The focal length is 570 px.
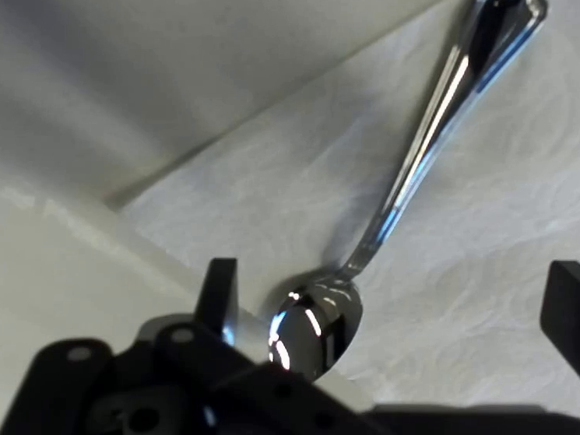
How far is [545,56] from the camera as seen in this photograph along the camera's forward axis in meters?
0.151

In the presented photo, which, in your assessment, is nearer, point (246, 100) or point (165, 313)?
point (246, 100)

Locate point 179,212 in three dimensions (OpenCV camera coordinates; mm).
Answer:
(-37, -2, 190)

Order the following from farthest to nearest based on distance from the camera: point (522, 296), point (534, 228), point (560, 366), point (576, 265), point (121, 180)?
point (560, 366) → point (522, 296) → point (534, 228) → point (121, 180) → point (576, 265)

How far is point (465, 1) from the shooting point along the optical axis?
13.9 cm

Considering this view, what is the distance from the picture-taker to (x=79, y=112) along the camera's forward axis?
16.0 cm

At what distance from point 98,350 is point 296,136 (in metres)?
0.087

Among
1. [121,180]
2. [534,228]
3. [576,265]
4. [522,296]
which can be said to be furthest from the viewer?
[522,296]

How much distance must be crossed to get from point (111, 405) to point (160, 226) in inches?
3.70

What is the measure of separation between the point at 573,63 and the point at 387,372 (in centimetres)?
16.9

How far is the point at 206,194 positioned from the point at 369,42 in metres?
0.071

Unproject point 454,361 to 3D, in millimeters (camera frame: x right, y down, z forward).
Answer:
(76, 67, 267)

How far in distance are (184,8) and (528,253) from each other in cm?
14.8

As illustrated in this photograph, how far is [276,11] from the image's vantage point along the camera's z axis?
140mm

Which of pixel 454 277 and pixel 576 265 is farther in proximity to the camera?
pixel 454 277

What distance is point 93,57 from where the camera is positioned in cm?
14.8

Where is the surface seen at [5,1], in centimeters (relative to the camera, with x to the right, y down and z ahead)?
(-6.8, -5.2, 13.7)

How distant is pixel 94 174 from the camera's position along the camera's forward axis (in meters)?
0.177

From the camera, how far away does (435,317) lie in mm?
239

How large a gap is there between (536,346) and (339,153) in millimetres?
150

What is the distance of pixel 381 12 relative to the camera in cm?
14.1

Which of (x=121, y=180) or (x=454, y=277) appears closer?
(x=121, y=180)

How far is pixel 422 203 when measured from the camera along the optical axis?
0.622 ft
